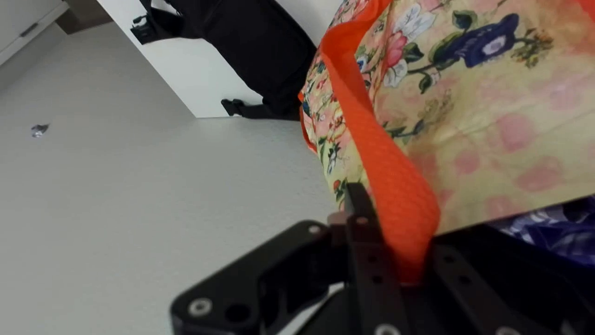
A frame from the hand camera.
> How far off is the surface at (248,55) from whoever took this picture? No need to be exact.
550 mm
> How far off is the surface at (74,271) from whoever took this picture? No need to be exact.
686 mm
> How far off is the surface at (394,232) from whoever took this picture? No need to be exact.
118 mm
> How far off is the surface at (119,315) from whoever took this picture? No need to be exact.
589 mm
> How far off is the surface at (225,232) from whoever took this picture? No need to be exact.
620 mm
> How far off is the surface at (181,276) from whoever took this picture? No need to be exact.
595 mm
